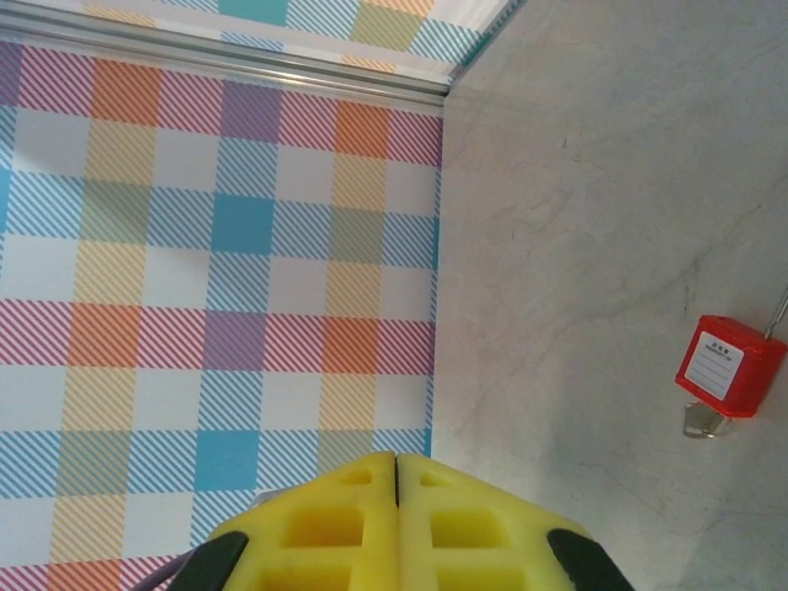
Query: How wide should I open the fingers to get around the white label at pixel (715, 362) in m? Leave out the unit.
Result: 0.024
